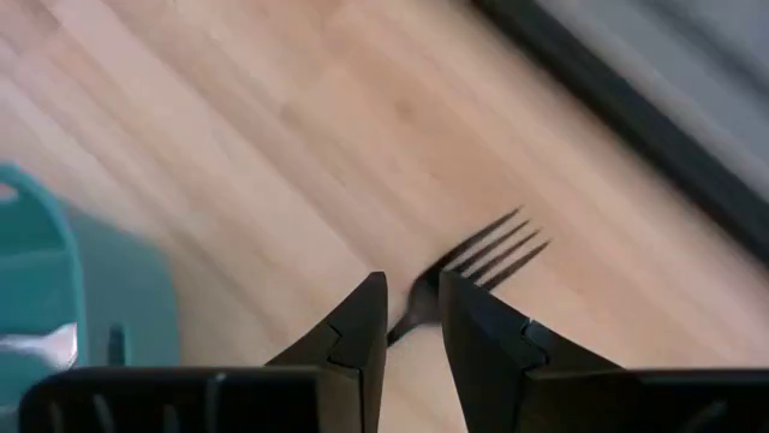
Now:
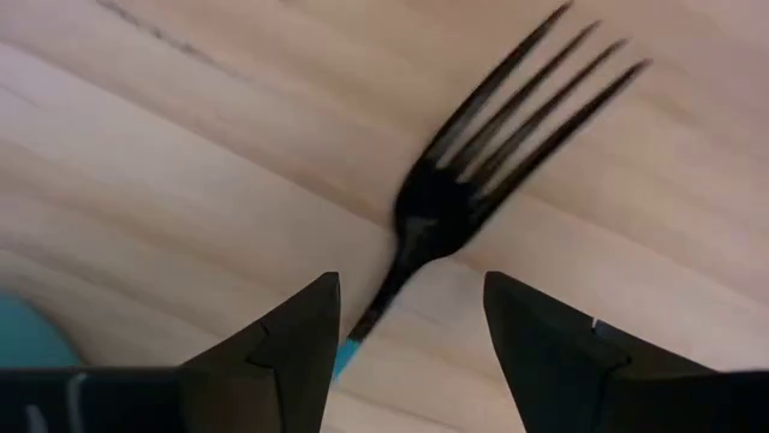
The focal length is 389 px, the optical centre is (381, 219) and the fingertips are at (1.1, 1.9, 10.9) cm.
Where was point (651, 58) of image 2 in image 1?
[552, 242]
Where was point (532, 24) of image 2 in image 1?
[500, 214]
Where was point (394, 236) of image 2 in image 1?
[408, 302]
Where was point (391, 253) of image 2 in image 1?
[404, 309]
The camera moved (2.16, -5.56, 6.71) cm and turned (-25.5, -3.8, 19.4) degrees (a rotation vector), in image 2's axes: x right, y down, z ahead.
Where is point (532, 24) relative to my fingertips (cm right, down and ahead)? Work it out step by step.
In image 1: (500, 214)
Lens distortion: small
Corrected for the turn = (500, 214) rotated by (25.5, 3.8, -19.4) degrees = (505, -26)
Disparity in y = -26 - 24 = -50 px
Pixels from centre = -26 - 219 = -245 px
Depth = (focal length * move down - pixels from centre * move ahead) / disparity = (389 * (-5.56) - (-245) * 6.71) / (-50) = (-2162.84 - (-1643.95)) / (-50) = -518.89 / (-50) = 10.4 cm
Right of the camera = (x - centre x) * depth / focal length = (532 - 381) * 10.4 / 389 = 4.0 cm
Down from the camera = (y - centre y) * depth / focal length = (24 - 219) * 10.4 / 389 = -5.2 cm
From the fingertips = (right, down, depth) - fingertips = (4.0, -5.2, 10.4) - (1.1, 1.9, 10.9) = (2.9, -7.1, -0.5) cm
Would closing now pinch that exact spot? no
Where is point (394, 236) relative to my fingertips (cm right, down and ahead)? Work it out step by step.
In image 1: (408, 302)
Lens distortion: small
Corrected for the turn = (408, 302) rotated by (25.5, 3.8, -19.4) degrees = (431, 110)
Disparity in y = 110 - 236 = -126 px
Pixels from centre = 110 - 219 = -109 px
Depth = (focal length * move down - pixels from centre * move ahead) / disparity = (389 * (-5.56) - (-109) * 6.71) / (-126) = (-2162.84 - (-731.39)) / (-126) = -1431.45 / (-126) = 11.4 cm
Right of the camera = (x - centre x) * depth / focal length = (394 - 381) * 11.4 / 389 = 0.4 cm
Down from the camera = (y - centre y) * depth / focal length = (236 - 219) * 11.4 / 389 = 0.5 cm
From the fingertips = (right, down, depth) - fingertips = (0.4, 0.5, 11.4) - (1.1, 1.9, 10.9) = (-0.7, -1.4, 0.5) cm
Would closing now pinch that exact spot? maybe
